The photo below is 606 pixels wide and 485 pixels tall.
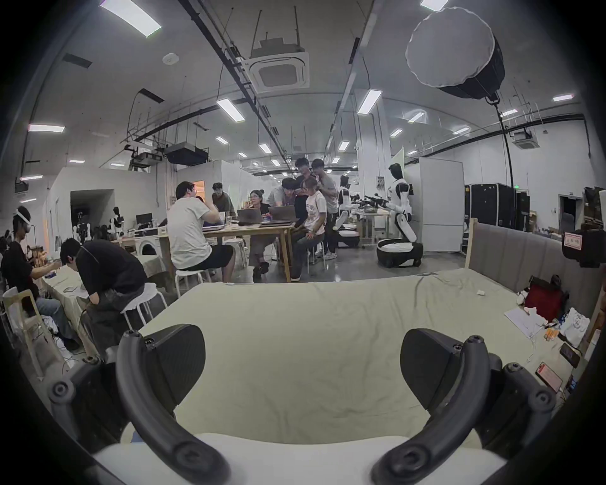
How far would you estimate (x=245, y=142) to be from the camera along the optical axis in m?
6.586

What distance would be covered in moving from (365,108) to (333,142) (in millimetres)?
3522

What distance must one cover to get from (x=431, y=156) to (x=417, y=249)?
7142 mm

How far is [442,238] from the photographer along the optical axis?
2680mm

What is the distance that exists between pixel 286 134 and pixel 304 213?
20.696ft

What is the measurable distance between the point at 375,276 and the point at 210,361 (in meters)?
2.156

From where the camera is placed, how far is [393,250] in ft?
7.789

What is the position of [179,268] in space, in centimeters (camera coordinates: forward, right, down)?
(133.0, -109.6, 22.3)

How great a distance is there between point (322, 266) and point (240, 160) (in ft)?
22.233

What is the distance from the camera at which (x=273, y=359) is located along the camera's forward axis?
49.3 centimetres

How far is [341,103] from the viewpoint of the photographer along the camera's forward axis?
4330 millimetres

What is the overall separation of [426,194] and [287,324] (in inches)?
125.04

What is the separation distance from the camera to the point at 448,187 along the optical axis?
8.056ft

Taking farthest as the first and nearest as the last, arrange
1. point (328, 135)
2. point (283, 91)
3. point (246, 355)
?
1. point (328, 135)
2. point (283, 91)
3. point (246, 355)

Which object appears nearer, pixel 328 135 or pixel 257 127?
pixel 257 127

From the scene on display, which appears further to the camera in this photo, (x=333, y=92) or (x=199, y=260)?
(x=333, y=92)

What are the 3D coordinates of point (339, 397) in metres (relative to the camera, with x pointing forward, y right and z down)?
(0.341, 0.092, 0.393)

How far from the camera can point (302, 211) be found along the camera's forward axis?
255.3cm

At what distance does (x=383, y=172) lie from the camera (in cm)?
524.2

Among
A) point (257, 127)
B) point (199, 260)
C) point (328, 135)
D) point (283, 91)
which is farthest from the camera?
point (328, 135)

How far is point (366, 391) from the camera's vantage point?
34.6cm

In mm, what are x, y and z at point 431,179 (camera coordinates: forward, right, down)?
(2518, 2265, -1121)

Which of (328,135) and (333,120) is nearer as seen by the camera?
(333,120)
